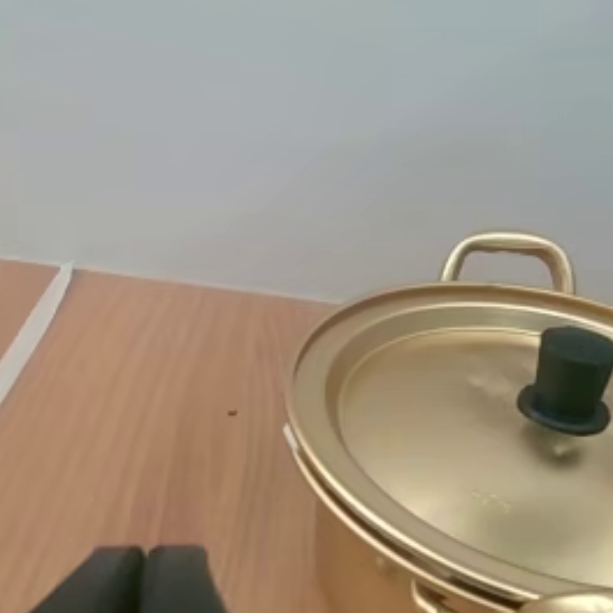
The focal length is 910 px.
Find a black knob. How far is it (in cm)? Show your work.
Position in the image: (574, 368)
Edge pixels: (557, 427), (589, 331)
Span in pixels = √((589 − 557)² + (427 − 331)²) = 101 px
Physical span ≈ 3.0 cm
Depth = focal length × physical span / span in pixels = 910 × 3.0 / 101 = 27.0 cm
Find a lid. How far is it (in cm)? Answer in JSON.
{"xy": [537, 458], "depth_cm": 26.2}
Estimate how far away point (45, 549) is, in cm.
31.9
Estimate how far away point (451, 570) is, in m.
0.222
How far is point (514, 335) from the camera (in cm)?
33.7
